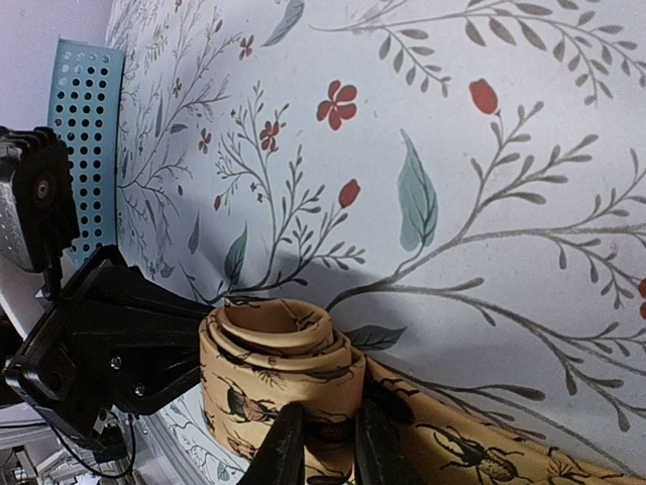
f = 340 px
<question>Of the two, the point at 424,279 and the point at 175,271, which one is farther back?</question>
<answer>point at 175,271</answer>
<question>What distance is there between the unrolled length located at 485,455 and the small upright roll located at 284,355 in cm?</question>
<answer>6</answer>
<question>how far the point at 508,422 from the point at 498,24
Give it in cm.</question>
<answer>10</answer>
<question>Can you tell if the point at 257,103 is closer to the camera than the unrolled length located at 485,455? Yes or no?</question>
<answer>no</answer>
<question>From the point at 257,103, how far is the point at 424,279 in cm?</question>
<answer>10</answer>
